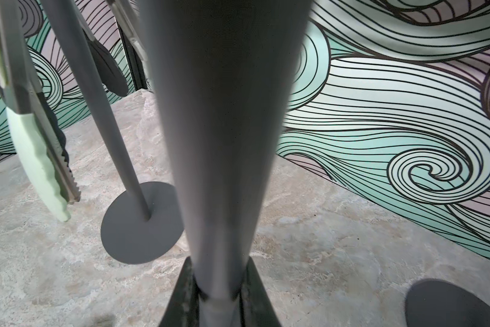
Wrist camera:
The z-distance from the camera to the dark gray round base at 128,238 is 12.8 in.
